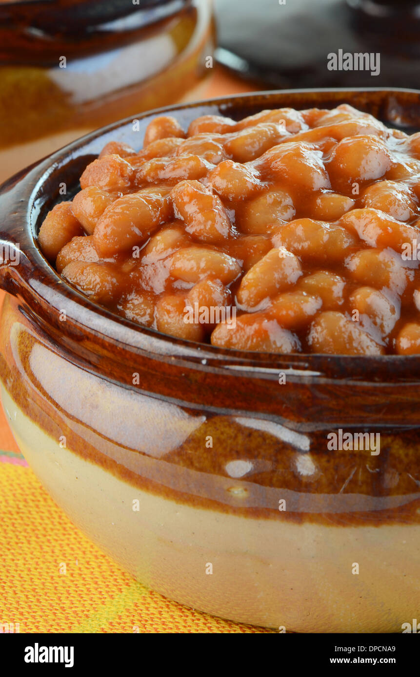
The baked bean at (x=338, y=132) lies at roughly 19.4 centimetres from the camera.
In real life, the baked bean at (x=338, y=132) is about 1.4 centimetres long.
